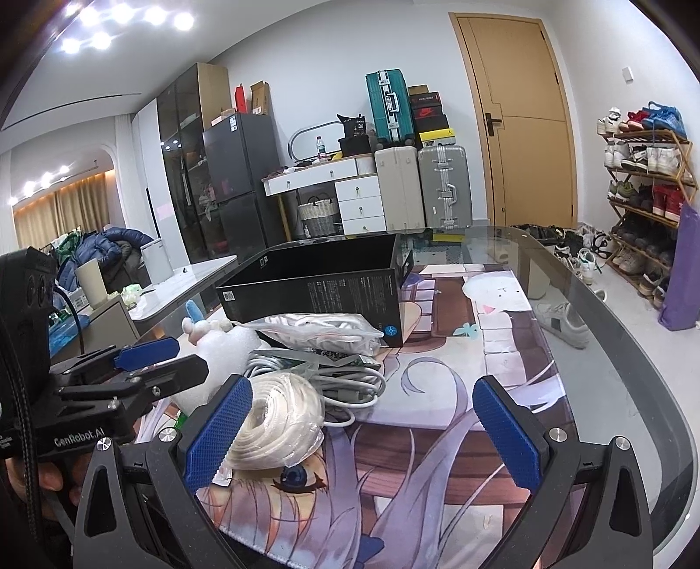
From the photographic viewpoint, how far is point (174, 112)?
1816 millimetres

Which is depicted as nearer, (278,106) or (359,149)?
(359,149)

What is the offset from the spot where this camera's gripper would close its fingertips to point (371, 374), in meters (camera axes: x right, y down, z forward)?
(0.004, 0.008, 0.035)

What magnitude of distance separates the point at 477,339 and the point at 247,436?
19.8 cm

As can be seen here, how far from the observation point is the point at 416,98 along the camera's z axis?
155.8 centimetres

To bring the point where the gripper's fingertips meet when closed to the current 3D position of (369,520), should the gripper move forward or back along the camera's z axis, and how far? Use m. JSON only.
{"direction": "back", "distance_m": 0.025}

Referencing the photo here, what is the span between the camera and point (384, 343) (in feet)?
0.761

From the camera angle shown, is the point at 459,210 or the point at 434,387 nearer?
the point at 434,387

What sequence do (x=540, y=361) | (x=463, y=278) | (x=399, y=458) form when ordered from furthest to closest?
(x=463, y=278) > (x=540, y=361) > (x=399, y=458)

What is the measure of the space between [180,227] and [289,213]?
1468 mm

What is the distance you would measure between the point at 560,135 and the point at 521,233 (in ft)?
7.119

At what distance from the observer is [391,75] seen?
55.54 inches

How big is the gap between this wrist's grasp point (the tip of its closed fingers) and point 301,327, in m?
0.046

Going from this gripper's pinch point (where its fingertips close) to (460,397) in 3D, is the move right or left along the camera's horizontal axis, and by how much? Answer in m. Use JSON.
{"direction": "right", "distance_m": 0.067}

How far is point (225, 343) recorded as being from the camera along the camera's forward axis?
0.609 feet

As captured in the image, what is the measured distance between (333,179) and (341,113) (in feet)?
2.402

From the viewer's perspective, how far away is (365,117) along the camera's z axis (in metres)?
1.747

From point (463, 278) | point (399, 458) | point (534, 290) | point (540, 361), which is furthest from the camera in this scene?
point (463, 278)

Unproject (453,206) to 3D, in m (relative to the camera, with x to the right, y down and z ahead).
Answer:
(0.635, -0.677, 1.734)

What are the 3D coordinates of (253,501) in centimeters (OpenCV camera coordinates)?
(-6.5, 11.7, 11.7)

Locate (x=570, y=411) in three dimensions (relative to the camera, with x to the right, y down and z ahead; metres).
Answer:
(0.141, 0.073, 0.131)

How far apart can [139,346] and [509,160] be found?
99.92 inches

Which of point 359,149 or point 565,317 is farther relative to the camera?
point 359,149

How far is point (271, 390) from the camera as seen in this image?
143 millimetres

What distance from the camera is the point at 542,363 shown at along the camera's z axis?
0.583 feet

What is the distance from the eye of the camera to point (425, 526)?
9.6cm

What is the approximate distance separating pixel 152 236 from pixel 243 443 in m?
3.663
